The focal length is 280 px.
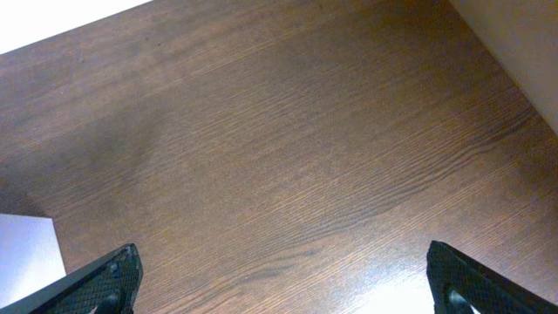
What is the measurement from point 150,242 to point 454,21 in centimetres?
54.2

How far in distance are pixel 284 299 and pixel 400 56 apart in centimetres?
36.9

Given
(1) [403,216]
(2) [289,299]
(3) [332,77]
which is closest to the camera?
(2) [289,299]

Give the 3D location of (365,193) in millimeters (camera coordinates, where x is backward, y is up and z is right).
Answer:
(-355, -47, 112)

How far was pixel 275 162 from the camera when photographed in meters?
0.36

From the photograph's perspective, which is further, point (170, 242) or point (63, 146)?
point (63, 146)

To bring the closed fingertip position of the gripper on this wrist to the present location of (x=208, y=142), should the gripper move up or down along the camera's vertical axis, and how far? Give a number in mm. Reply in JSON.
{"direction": "up", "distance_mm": 52}

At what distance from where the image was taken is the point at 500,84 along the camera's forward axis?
1.355 feet

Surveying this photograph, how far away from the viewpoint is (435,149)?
378 mm

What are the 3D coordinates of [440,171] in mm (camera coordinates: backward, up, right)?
(-369, -20, 216)

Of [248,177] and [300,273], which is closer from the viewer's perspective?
[300,273]

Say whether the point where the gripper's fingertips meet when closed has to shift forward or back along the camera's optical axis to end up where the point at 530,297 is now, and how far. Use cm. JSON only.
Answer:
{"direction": "back", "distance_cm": 3.4}

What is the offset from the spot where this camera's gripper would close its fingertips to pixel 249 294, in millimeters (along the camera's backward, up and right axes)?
(-221, -120, -30)

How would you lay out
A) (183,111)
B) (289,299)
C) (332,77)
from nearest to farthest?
(289,299), (183,111), (332,77)

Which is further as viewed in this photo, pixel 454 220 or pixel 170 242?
pixel 454 220

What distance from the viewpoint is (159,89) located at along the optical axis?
0.38 m

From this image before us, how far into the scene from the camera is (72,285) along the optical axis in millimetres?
66

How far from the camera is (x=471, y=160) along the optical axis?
14.80 inches

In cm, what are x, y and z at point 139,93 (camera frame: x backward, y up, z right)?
(-37.7, 8.3, -18.3)

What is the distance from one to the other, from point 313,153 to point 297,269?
142 mm

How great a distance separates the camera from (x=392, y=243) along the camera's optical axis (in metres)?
0.34

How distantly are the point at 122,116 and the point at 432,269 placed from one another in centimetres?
38.3

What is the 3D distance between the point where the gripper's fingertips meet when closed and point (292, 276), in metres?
0.25

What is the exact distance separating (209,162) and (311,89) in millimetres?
171

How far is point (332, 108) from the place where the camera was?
0.39 meters

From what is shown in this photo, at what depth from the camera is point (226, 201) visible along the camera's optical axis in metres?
0.34

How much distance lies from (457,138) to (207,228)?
1.147 ft
